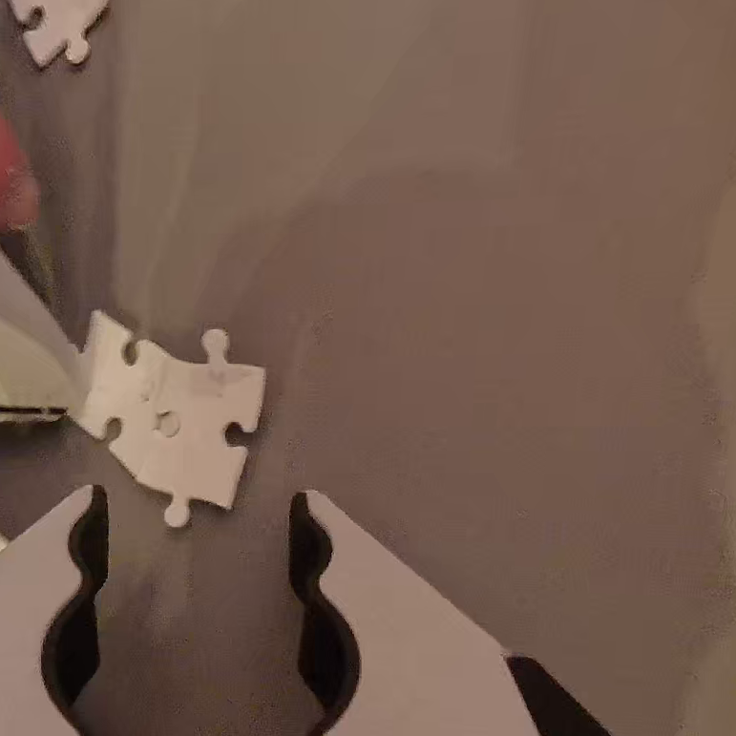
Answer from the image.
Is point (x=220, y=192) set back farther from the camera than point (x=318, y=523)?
Yes.
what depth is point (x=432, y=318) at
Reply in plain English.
Somewhere near 0.167 m.
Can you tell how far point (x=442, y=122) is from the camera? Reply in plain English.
Roughly 0.175 m from the viewpoint.
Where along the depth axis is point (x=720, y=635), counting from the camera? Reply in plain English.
The depth is 0.141 m.
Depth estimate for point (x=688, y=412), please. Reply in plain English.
The camera is 0.151 m from point (x=688, y=412).
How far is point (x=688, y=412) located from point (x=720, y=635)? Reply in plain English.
Approximately 0.039 m.
